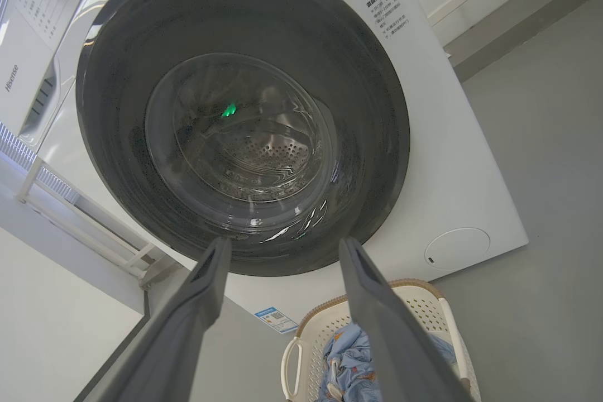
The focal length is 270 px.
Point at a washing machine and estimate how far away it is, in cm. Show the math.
Position in the image: (260, 123)
Endpoints: (49, 166), (497, 166)
Size in the image = 497 − 49 = 448 px
True size ≈ 68.7 cm
Distance from the camera = focal length × true size / size in the image = 270 × 68.7 / 448 = 41.4 cm
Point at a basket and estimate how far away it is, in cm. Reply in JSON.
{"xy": [327, 319], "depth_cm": 50.3}
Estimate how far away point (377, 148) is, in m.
0.324
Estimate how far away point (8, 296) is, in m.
1.179
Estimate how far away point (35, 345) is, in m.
1.237
